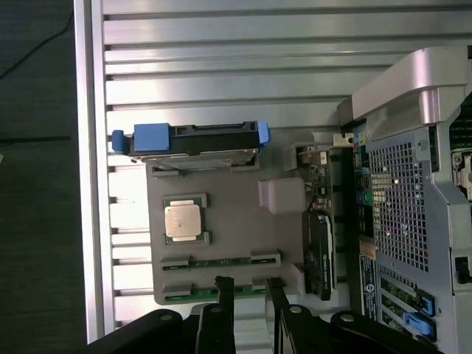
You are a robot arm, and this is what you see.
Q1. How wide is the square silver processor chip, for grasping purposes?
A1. 43 mm

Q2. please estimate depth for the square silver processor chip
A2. 353 mm

